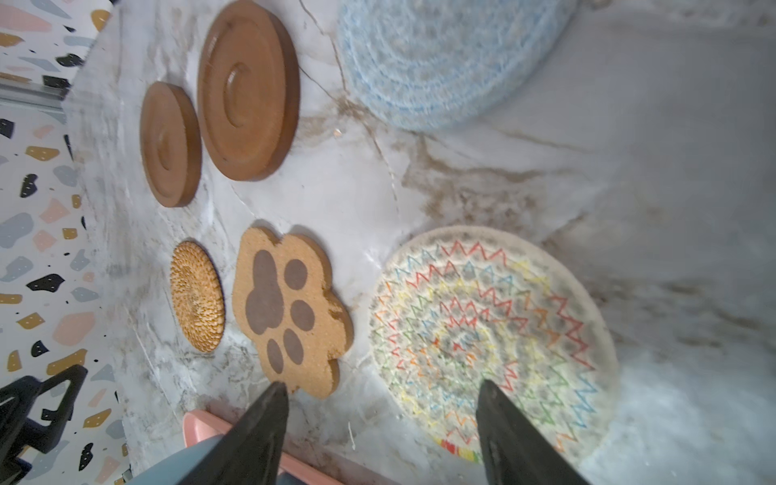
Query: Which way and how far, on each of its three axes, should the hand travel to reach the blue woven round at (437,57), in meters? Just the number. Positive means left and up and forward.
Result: -0.023, +0.101, +0.073
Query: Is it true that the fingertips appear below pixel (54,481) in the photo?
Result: no
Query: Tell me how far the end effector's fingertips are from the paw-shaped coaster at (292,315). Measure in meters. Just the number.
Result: 0.113
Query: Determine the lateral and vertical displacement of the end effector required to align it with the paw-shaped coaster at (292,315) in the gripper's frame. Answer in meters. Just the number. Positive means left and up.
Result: +0.064, -0.041
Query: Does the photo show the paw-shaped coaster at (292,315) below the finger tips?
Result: no
